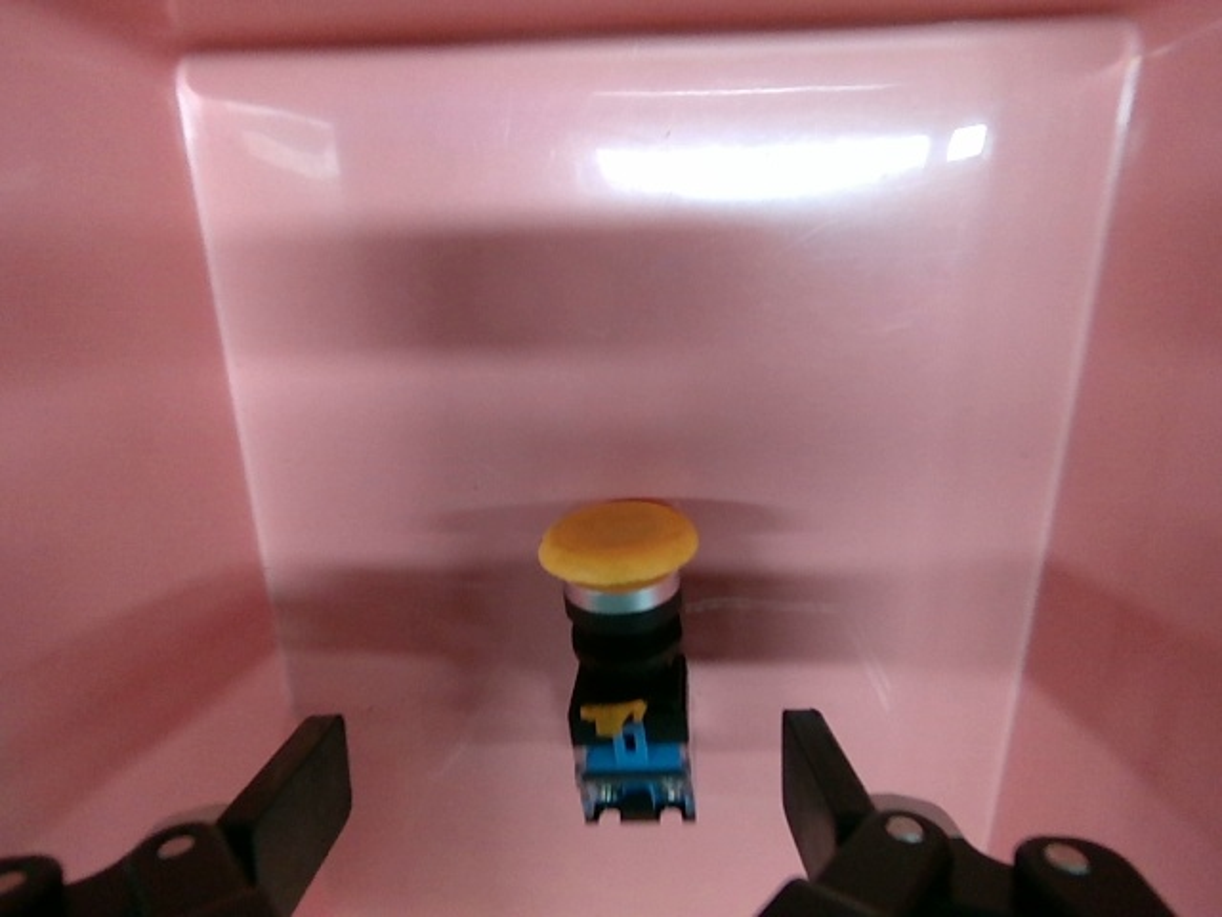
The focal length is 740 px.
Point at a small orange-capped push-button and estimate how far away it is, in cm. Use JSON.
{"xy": [613, 545], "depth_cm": 18.4}
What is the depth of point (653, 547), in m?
0.182
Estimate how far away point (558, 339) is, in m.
0.188
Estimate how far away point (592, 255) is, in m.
0.181
